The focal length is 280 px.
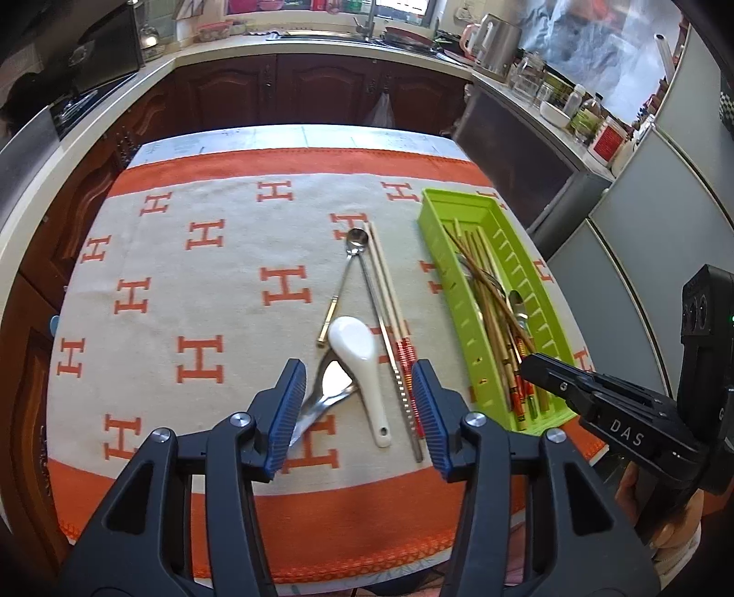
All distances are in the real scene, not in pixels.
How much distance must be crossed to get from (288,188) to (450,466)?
0.356m

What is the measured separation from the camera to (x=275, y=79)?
0.711 metres

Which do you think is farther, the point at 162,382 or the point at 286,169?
the point at 286,169

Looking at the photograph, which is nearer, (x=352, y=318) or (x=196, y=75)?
(x=352, y=318)

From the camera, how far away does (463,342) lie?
0.857 feet

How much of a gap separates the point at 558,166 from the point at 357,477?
2.722ft

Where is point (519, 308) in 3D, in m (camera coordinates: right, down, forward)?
(0.186, 0.023, 0.290)

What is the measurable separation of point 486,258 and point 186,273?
0.356 meters

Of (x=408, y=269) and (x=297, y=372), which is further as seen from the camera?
(x=408, y=269)

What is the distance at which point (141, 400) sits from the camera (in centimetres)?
17.9

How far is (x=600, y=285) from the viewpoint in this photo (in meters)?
0.514

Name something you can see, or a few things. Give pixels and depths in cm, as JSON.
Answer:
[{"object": "white ceramic soup spoon", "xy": [356, 349], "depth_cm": 22.9}, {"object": "lime green plastic tray", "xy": [473, 322], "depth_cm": 24.0}, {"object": "long-handled steel spoon", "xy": [344, 280], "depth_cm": 28.5}]

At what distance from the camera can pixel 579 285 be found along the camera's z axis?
58.2cm

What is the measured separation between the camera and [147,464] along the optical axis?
0.049 m

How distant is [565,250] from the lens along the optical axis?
623 mm

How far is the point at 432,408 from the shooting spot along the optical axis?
8.4 centimetres

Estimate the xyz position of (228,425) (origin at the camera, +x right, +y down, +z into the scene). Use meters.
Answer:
(-0.039, 0.041, 0.071)

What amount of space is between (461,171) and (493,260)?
8.68 inches
